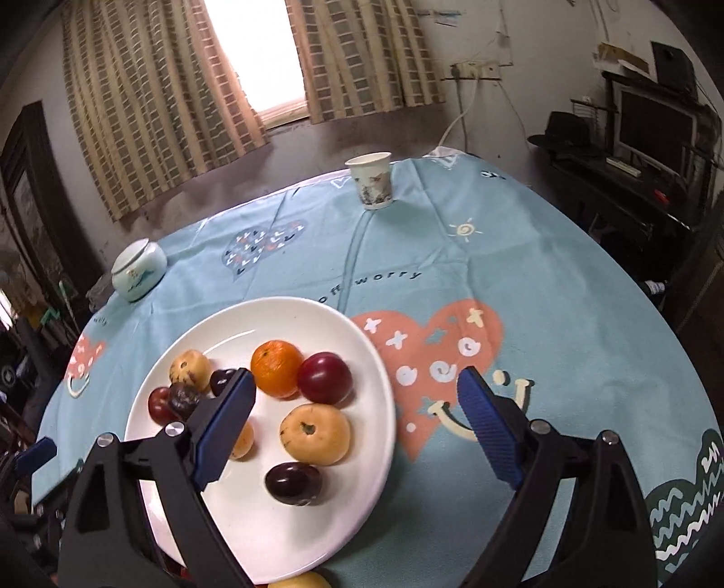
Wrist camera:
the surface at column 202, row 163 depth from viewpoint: 0.787 metres
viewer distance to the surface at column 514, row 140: 0.922 metres
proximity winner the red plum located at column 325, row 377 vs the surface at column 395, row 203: The red plum located at column 325, row 377
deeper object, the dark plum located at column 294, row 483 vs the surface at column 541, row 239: The surface at column 541, row 239
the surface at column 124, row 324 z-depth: 0.383 metres
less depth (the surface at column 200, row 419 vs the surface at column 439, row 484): The surface at column 200, row 419
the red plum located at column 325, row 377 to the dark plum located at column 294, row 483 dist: 0.074 metres
